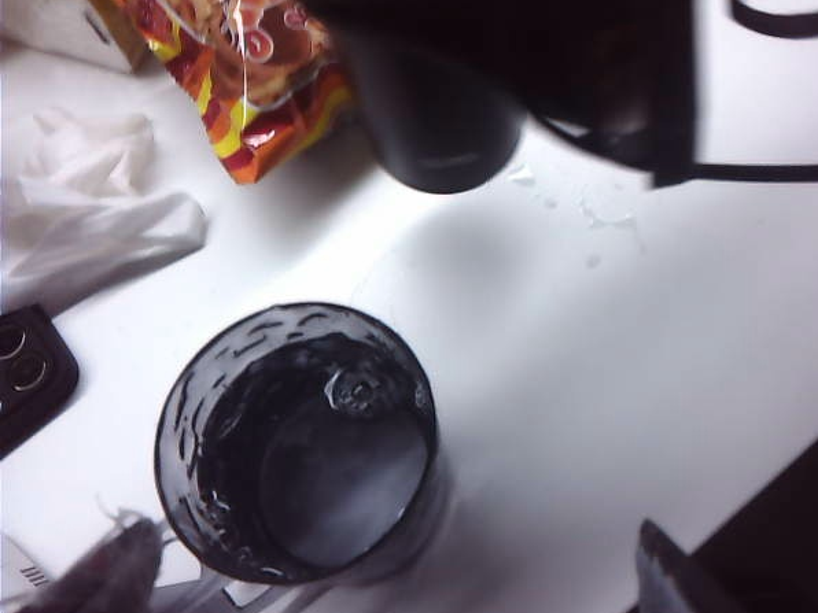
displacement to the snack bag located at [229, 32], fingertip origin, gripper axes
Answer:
0.090 m to the left, 0.047 m up, 0.230 m forward
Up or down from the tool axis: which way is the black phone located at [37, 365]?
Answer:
down
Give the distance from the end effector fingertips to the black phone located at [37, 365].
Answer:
0.245 m
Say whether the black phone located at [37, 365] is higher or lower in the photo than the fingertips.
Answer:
higher
